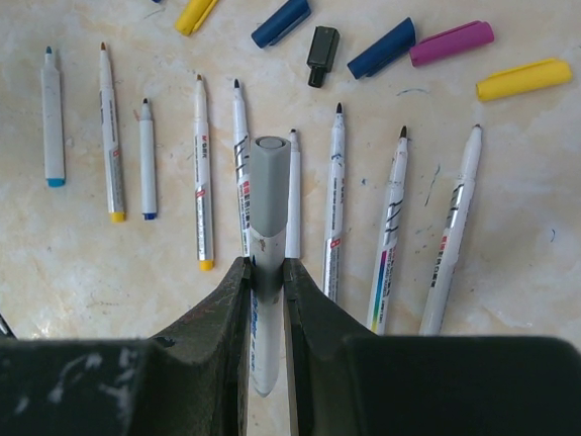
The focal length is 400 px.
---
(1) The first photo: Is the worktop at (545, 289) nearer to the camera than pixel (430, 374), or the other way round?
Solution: Pixel (430, 374).
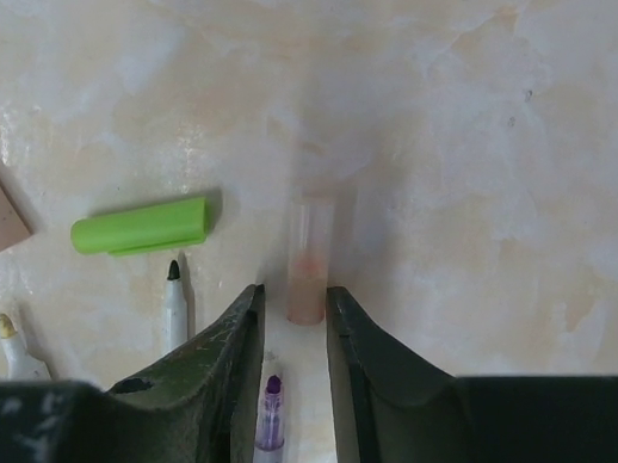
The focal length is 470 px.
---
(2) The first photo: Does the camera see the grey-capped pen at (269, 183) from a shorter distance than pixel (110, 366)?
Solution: No.
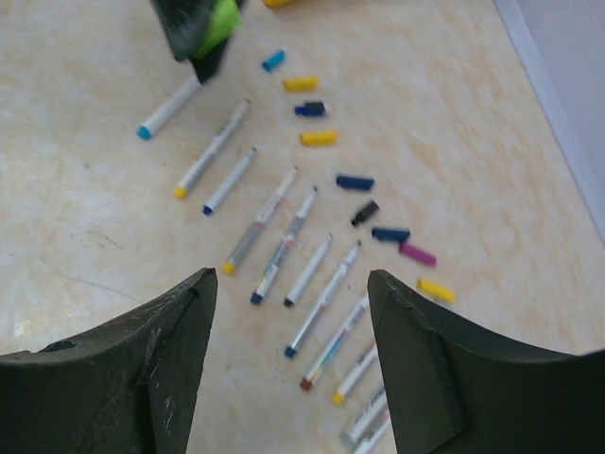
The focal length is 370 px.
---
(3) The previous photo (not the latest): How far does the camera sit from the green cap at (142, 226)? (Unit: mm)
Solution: About 138 millimeters.
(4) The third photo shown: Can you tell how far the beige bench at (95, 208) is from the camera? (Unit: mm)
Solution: About 311 millimeters.
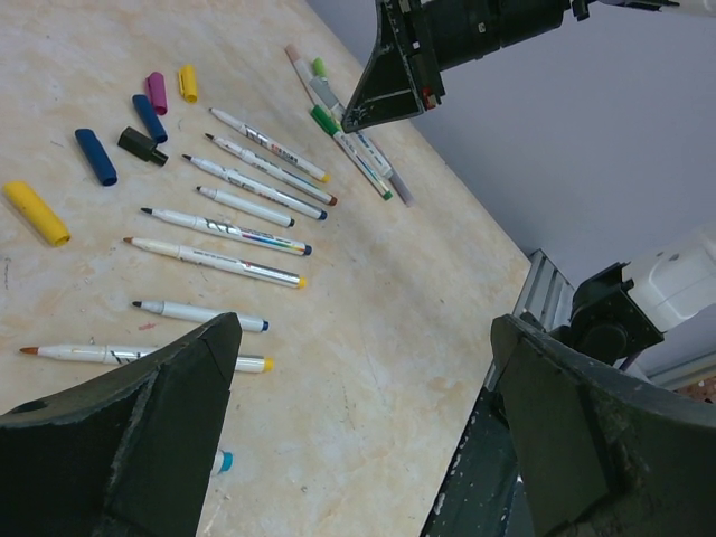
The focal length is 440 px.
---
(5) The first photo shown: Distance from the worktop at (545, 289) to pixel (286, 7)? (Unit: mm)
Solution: About 218 millimeters.
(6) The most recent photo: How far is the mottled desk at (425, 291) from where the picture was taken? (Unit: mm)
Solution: About 469 millimeters.
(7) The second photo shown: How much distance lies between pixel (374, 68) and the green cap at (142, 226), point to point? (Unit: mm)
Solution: About 81 millimeters.
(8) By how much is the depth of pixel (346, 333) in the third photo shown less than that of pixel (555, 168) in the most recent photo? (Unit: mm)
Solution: 351 millimeters.
